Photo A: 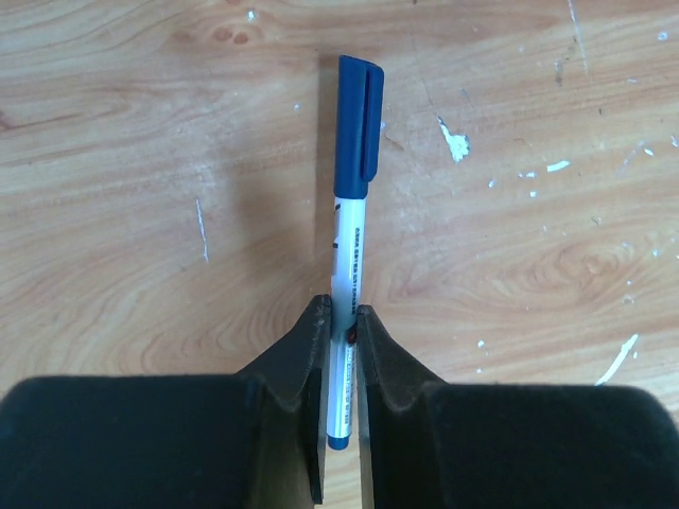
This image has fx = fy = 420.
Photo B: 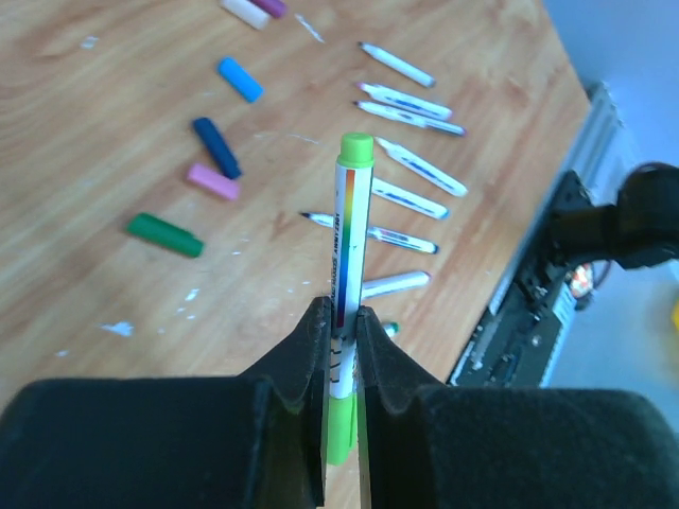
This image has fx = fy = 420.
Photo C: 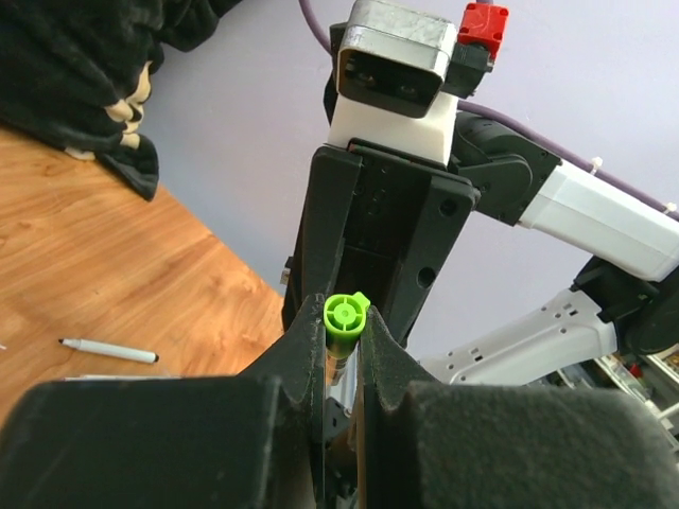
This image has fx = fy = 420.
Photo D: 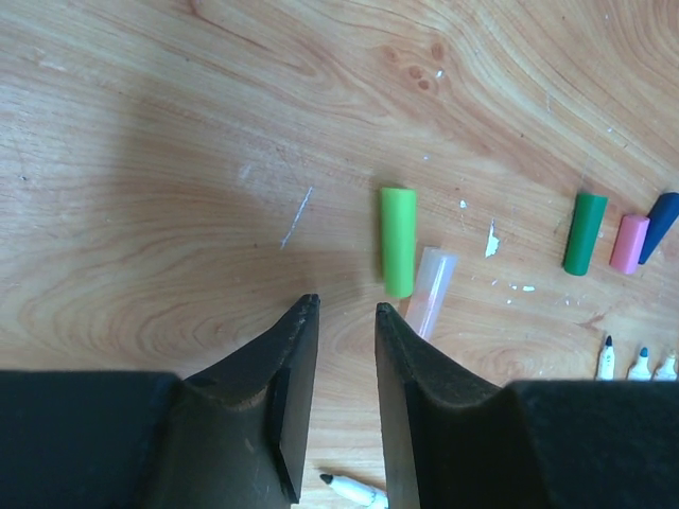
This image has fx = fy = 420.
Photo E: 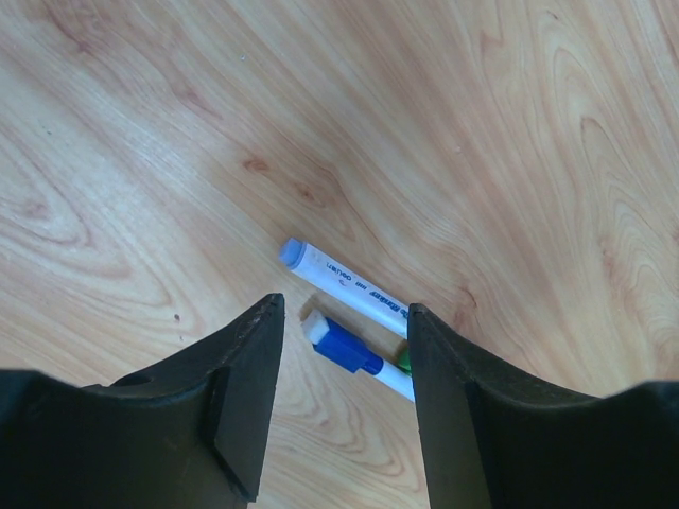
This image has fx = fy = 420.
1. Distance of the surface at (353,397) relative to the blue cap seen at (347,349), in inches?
about 1.5 in
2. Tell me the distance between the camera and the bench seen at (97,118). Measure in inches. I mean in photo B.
about 8.9 in
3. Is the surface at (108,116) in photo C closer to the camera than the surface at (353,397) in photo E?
no
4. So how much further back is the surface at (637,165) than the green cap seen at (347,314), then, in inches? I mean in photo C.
about 20.4 in
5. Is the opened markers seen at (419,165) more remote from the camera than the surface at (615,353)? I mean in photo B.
no
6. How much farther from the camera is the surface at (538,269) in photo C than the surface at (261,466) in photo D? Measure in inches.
25.5 in
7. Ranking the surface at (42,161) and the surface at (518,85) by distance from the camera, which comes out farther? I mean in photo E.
the surface at (518,85)
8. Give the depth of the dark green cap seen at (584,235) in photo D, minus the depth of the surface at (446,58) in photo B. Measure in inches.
-8.4 in
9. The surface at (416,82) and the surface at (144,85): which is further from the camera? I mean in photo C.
the surface at (144,85)
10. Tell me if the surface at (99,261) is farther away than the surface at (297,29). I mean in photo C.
no
